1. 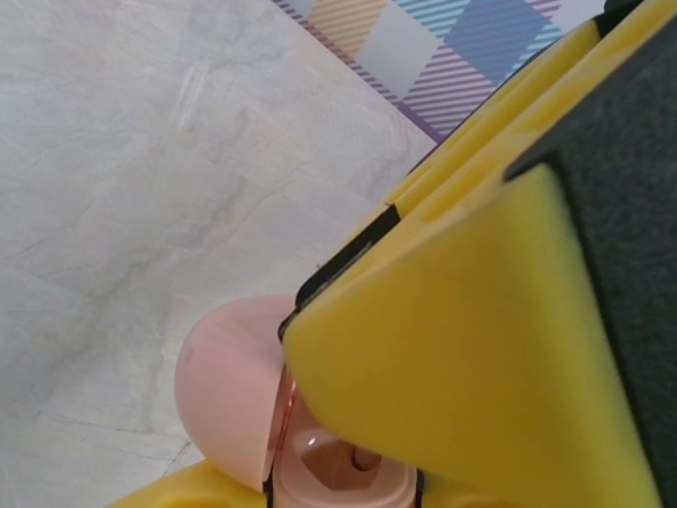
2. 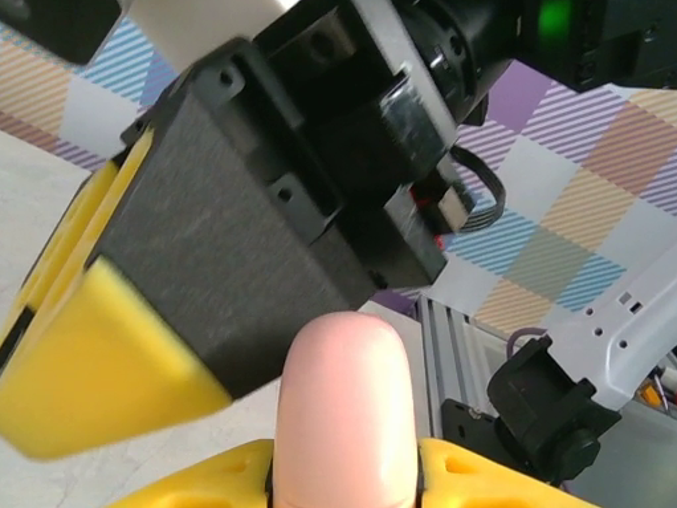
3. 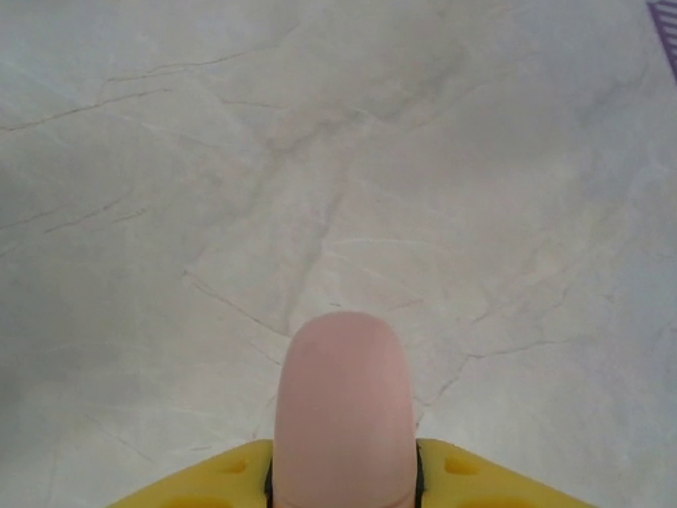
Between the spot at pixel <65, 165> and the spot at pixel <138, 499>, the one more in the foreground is the spot at pixel <138, 499>.
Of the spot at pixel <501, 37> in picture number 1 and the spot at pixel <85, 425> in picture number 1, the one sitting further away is the spot at pixel <501, 37> in picture number 1.
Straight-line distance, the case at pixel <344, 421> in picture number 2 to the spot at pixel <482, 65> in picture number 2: 14.0 centimeters.
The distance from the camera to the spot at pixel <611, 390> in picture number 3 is 30.3 centimeters.
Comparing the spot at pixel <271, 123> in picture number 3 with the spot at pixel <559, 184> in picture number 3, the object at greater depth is the spot at pixel <559, 184> in picture number 3.
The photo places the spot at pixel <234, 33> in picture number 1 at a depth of 53.2 centimeters.
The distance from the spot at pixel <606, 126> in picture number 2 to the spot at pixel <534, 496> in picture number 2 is 65.5 centimeters.
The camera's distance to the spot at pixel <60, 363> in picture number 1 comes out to 21.3 centimeters.
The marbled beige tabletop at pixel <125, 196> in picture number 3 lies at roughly 16.6 centimeters from the camera.
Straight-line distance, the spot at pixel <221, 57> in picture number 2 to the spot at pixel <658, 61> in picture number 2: 15.2 centimeters.
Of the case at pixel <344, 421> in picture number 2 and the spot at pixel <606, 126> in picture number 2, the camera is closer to the case at pixel <344, 421> in picture number 2.
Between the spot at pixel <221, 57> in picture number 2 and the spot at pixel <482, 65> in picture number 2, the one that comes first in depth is the spot at pixel <221, 57> in picture number 2.
